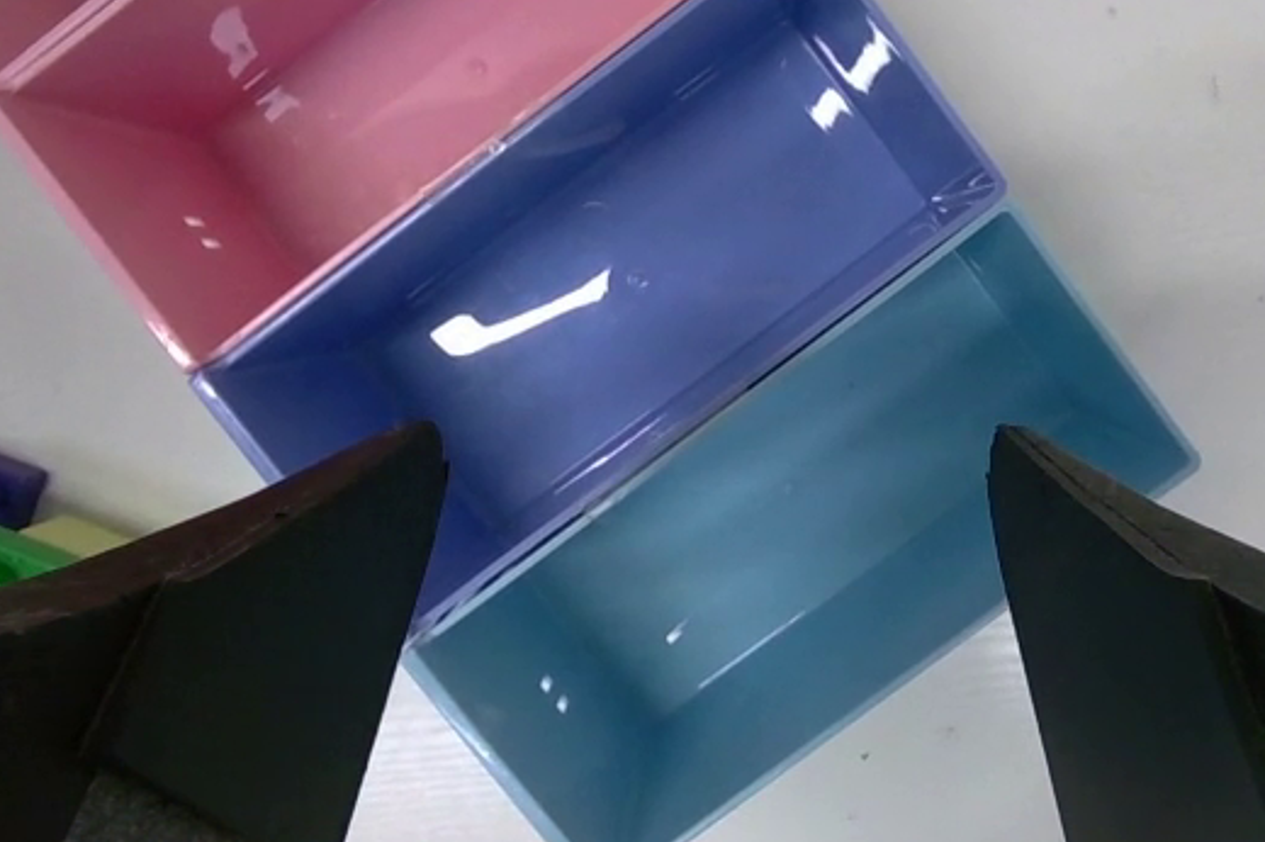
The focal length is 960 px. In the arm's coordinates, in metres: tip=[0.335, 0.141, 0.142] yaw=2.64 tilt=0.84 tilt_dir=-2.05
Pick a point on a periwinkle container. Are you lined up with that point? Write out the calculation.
Periwinkle container: at (682, 237)
Spot straight below the gripper: (730, 405)
Offset right in the picture ≈ -0.017 m
Offset up in the picture ≈ 0.041 m
Picture right, in the arm's axes = (cos(yaw), sin(yaw)) = (cos(2.64), sin(2.64)) = (-0.877, 0.481)
Picture up, in the arm's axes = (-sin(yaw), cos(yaw)) = (-0.481, -0.877)
Move = offset right * picture right + offset up * picture up = -0.017 * (-0.877, 0.481) + 0.041 * (-0.481, -0.877) = (-0.005, -0.044) m
Goal = tip + move = (0.335, 0.141) + (-0.005, -0.044) = (0.330, 0.097) m
Distance to move = sqrt((-0.005)^2 + (-0.044)^2) = 0.044 m
Lined up (within 0.02 m)? 0.044 >= 0.02, so no
